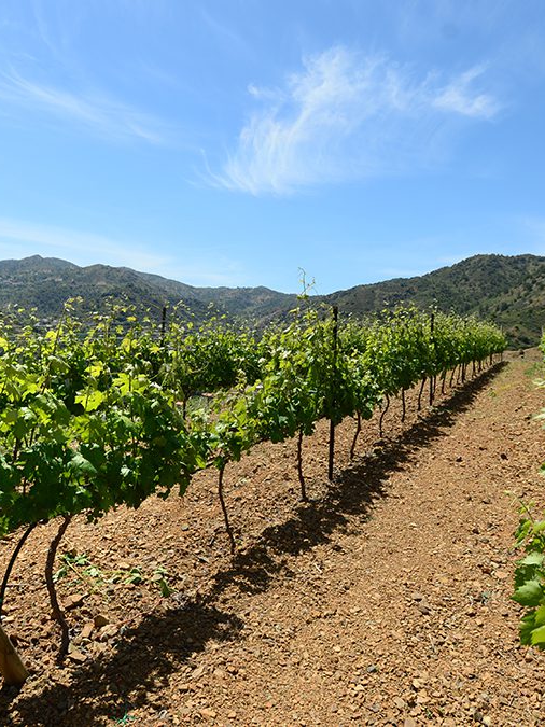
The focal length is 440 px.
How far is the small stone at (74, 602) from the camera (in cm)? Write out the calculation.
Edges: (62, 605), (87, 594)
Real span ≈ 27.5 cm
Apparent span = √((87 − 62)² + (605 − 594)²) = 27 px
Depth = focal length × real span ÷ apparent span = 440 × 27.5 ÷ 27 = 448.1 cm
